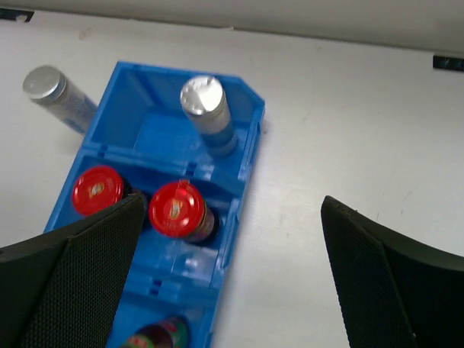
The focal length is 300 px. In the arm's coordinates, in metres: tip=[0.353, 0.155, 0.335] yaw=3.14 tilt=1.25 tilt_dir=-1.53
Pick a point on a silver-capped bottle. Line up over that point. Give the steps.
Silver-capped bottle: pixel (202, 98)
Spot straight below the gripper: (265, 256)
Offset right in the image ≈ -0.069 m
Offset up in the image ≈ 0.183 m
Image right, in the arm's axes = (cos(yaw), sin(yaw)) = (cos(3.14), sin(3.14)) = (-1.000, 0.002)
Image up, in the arm's axes = (-sin(yaw), cos(yaw)) = (-0.002, -1.000)
Move = offset right * image right + offset up * image up = -0.069 * (-1.000, 0.002) + 0.183 * (-0.002, -1.000) = (0.069, -0.183) m
New position = tip + move = (0.353, 0.155) + (0.069, -0.183) = (0.422, -0.028) m
Length of the move = sqrt(0.069^2 + (-0.183)^2) = 0.196 m
Already lined up (within 0.02 m)? 0.196 >= 0.02, so no
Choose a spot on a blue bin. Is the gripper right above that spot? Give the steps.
Blue bin: pixel (141, 134)
Spot straight below the gripper: (265, 256)
Offset right in the image ≈ -0.224 m
Offset up in the image ≈ 0.214 m
Image right, in the arm's axes = (cos(yaw), sin(yaw)) = (cos(3.14), sin(3.14)) = (-1.000, 0.002)
Image up, in the arm's axes = (-sin(yaw), cos(yaw)) = (-0.002, -1.000)
Move = offset right * image right + offset up * image up = -0.224 * (-1.000, 0.002) + 0.214 * (-0.002, -1.000) = (0.224, -0.214) m
New position = tip + move = (0.353, 0.155) + (0.224, -0.214) = (0.577, -0.059) m
Length of the move = sqrt(0.224^2 + (-0.214)^2) = 0.310 m
Lined up (within 0.02 m)? 0.310 >= 0.02, so no
